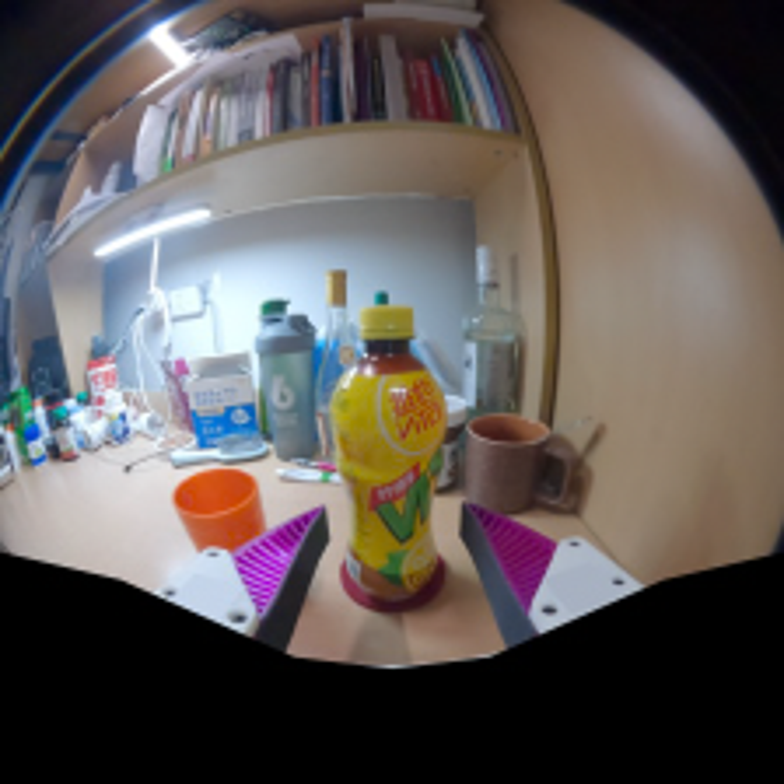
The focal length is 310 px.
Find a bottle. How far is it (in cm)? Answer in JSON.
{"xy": [386, 411], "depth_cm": 13.8}
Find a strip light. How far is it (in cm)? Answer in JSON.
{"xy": [194, 215], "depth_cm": 36.2}
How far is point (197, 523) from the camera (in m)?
0.166
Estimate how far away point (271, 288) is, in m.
0.660
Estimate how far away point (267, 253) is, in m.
0.636
